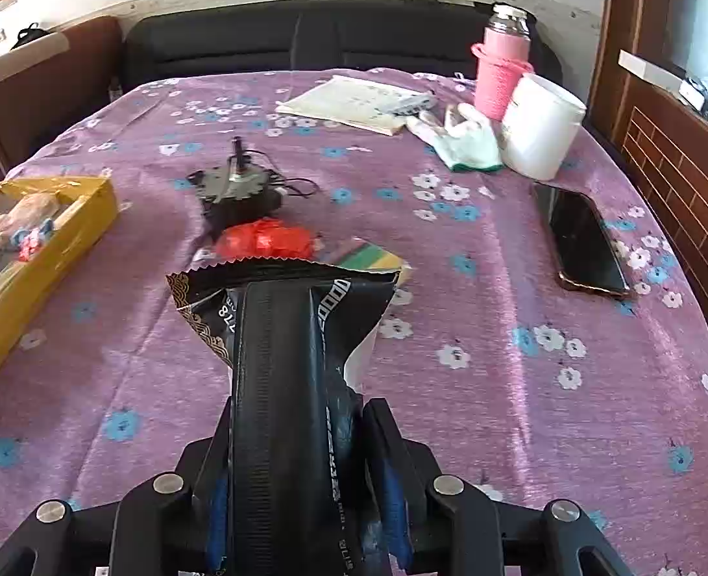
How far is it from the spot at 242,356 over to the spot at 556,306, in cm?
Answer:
26.8 centimeters.
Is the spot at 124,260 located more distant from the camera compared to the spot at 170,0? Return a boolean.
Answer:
False
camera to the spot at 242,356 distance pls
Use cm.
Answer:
9.8 centimeters.
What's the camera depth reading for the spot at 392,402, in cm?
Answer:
22.5 centimeters.
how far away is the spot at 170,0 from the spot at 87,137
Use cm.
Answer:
147.5 centimeters.
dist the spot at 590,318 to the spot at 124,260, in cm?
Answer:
39.4 centimeters.
